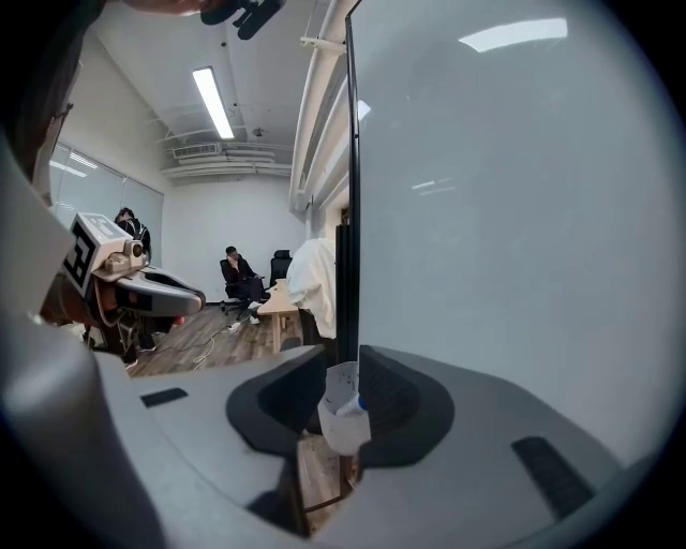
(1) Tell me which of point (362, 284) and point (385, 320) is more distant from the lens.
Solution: Point (362, 284).
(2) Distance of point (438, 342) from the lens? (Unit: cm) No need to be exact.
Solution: 10 centimetres.
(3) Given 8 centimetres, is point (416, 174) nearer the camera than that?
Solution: No.
